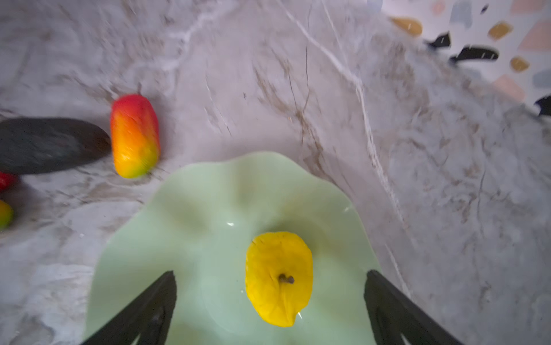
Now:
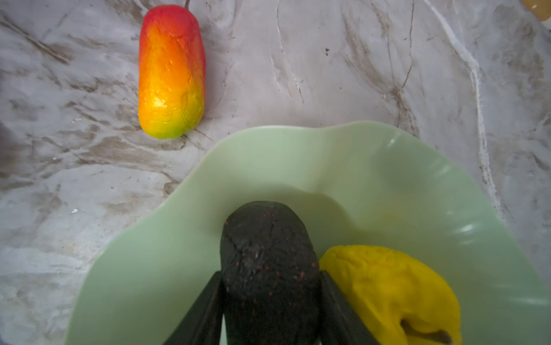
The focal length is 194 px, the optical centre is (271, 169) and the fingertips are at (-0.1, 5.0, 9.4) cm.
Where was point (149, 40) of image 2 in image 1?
[115, 120]
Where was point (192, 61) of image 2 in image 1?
[144, 128]
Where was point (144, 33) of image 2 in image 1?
[112, 116]
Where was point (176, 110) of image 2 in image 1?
[137, 160]
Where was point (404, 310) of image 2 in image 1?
[277, 268]
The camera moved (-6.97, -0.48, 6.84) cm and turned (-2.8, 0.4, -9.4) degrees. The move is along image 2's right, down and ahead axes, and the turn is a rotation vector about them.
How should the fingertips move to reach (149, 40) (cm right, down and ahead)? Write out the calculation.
Same point in image 1: (115, 120)
Lens distortion: small, but non-square pixels can throw off triangulation
Depth by eye ~ 11.6 cm
Right of the camera ~ -7.3 cm
Down from the camera ~ -7.2 cm
Offset = (right, down, depth) - fingertips = (-7.3, -7.2, 11.6) - (-0.1, 5.0, 9.4) = (-7.2, -12.2, 2.2) cm
Between the fingers? no
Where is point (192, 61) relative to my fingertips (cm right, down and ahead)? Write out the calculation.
Same point in image 1: (144, 128)
Lens distortion: small
With the camera's turn undone = (144, 128) rotated by (2.8, -0.4, 9.4) degrees = (150, 97)
Shift in x = 150 - 192 = -42 px
Pixels from centre = 150 - 271 = -121 px
Depth = (focal length * move right - pixels from centre * move ahead) / shift = (194 * (-6.97) - (-121) * 6.84) / (-42) = (-1352.18 - (-827.64)) / (-42) = -524.54 / (-42) = 12.5 cm
Right of the camera ~ -5.1 cm
Down from the camera ~ -6.6 cm
Offset = (right, down, depth) - fingertips = (-5.1, -6.6, 12.5) - (-0.1, 5.0, 9.4) = (-5.0, -11.6, 3.1) cm
Between the fingers? no
